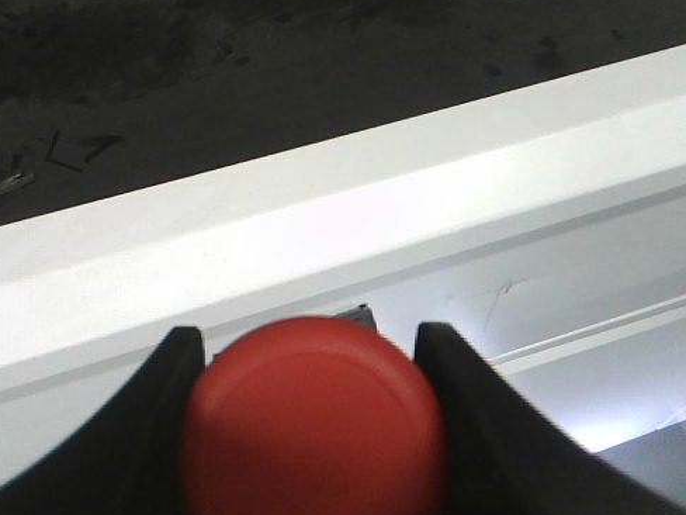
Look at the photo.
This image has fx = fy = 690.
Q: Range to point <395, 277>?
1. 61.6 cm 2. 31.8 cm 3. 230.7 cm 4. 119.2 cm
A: 2
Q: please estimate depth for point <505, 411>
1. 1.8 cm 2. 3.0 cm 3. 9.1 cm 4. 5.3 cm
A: 3
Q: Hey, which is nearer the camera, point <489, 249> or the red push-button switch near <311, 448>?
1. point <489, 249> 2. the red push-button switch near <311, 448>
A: 2
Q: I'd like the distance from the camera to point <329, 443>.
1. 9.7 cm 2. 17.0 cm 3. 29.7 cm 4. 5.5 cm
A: 1
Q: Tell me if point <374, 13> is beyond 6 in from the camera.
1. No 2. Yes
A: 2
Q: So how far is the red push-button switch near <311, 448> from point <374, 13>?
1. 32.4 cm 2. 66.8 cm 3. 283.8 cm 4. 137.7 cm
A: 1
